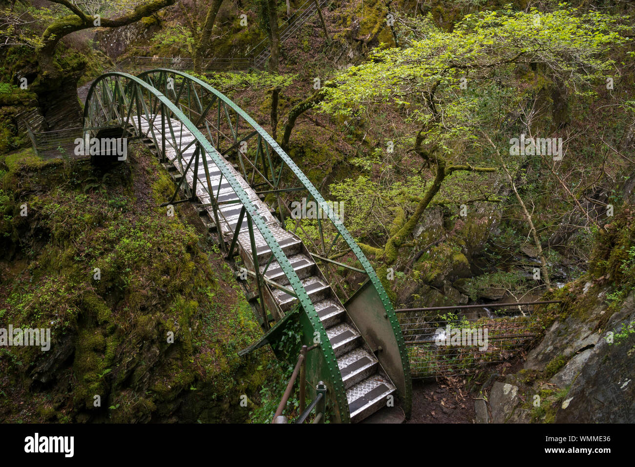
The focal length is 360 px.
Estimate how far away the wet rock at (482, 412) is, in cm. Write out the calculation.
Edges: (480, 398), (482, 423)
Physical span ≈ 37.7 cm
Apparent span = √((482 - 480)² + (423 - 398)²) = 25 px
Distance from the camera = focal length × physical span / apparent span = 360 × 37.7 / 25 = 542.9 cm
